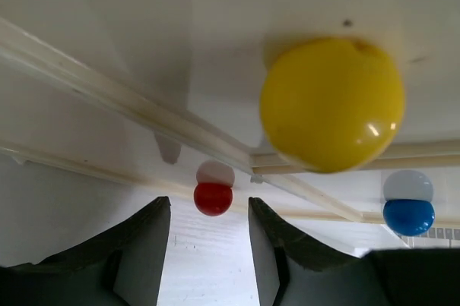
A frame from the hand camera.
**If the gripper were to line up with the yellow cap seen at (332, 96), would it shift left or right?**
Right.

